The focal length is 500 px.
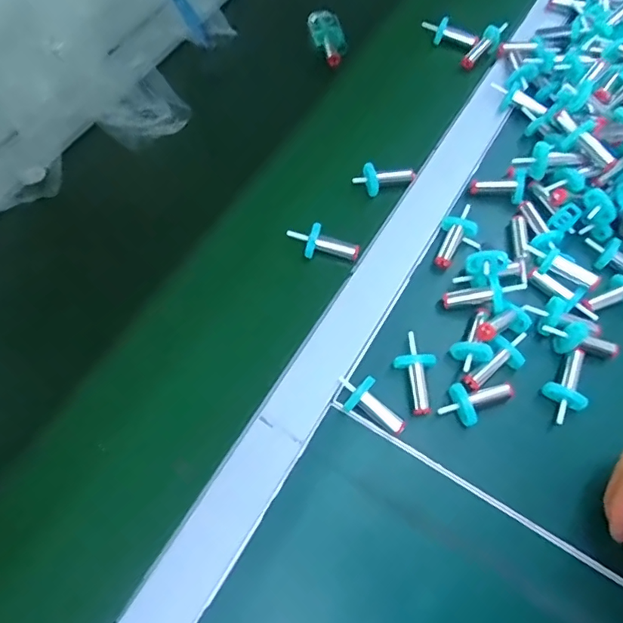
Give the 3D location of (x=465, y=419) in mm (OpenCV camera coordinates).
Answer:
(114, 80, 365)

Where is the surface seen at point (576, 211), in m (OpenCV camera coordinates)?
(0.233, -0.088, 0.433)

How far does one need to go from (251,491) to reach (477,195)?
325mm

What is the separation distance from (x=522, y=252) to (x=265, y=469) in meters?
0.279

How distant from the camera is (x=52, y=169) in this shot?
1.466 ft

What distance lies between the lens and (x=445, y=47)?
0.551m

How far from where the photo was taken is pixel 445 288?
425 millimetres

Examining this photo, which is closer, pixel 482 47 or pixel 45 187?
pixel 45 187

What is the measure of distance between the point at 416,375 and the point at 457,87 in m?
0.365

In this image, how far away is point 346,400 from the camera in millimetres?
378

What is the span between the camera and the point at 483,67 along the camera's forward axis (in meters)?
0.554

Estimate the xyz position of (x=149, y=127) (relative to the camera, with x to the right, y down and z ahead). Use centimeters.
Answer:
(-14.5, -16.5, 44.5)

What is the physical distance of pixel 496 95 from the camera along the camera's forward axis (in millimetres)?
497

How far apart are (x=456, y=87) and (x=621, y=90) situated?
0.171m

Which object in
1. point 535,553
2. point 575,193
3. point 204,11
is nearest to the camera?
point 535,553

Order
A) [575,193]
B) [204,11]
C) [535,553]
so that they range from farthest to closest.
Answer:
[204,11], [575,193], [535,553]

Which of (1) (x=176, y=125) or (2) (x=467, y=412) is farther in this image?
(1) (x=176, y=125)

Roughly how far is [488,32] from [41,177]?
0.474 m

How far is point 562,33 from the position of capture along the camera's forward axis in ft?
1.712

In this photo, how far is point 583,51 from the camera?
1.618 feet

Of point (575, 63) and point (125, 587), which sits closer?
point (575, 63)

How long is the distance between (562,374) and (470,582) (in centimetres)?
17.9

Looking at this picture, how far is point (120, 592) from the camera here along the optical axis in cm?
52.0
